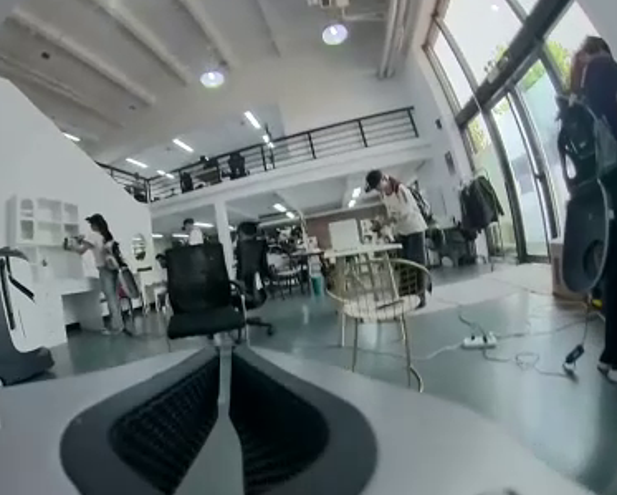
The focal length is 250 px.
Of the point at <376, 24> and the point at <57, 171>, the lower depth value goes to the point at <57, 171>.
The real-world distance between the point at <57, 171> and the point at <376, 24> is approximately 23 feet.
The camera sees the point at <30, 138> at a depth of 6 feet.
Between the point at <220, 78> and the point at <442, 187>, the one closer to the camera is the point at <220, 78>.
Between the point at <47, 343> and the point at <48, 57>, the nearer to the camera turns out to be the point at <47, 343>.
The segment joining the point at <220, 78> and the point at <442, 187> has a length of 17 feet.
